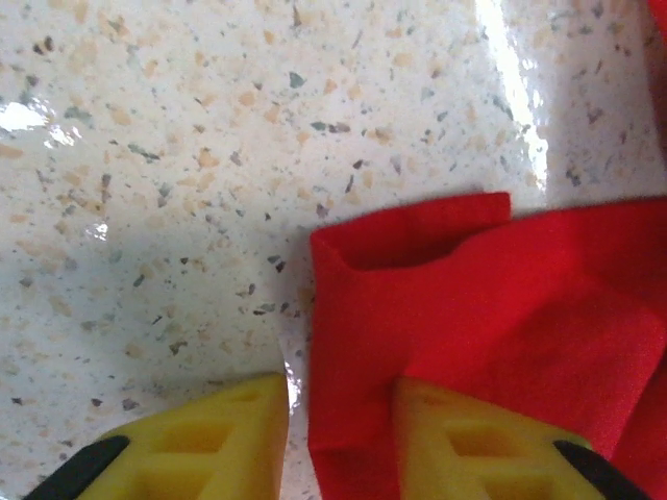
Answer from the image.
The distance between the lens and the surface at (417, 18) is 7 cm.
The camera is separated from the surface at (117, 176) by 7 cm.
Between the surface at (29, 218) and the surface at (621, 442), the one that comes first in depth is the surface at (29, 218).
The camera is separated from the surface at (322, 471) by 10 cm.
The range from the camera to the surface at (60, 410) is 8 cm.
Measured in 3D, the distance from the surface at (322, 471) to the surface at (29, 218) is 8 cm.
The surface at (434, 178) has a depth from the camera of 8 cm.
